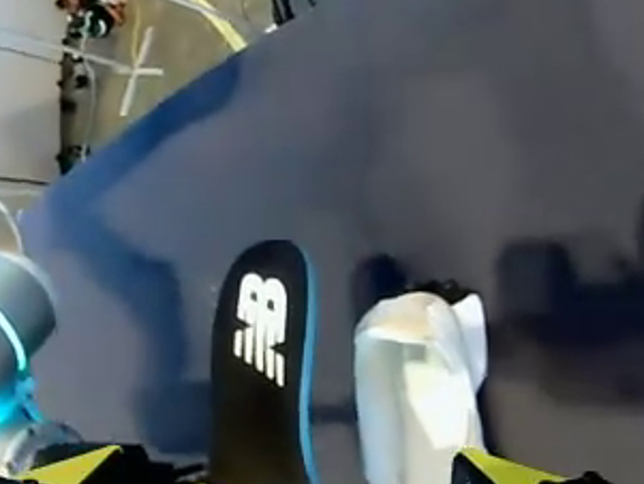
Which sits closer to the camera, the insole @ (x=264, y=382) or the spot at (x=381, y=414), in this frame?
The insole @ (x=264, y=382).
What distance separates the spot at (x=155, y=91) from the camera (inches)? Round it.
73in.
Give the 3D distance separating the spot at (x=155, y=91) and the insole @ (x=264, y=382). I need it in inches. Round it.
76in.
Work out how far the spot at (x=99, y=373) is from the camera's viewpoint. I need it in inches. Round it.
25in.
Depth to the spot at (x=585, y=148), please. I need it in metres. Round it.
0.33m.
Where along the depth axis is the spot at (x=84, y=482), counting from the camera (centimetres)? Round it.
7cm.
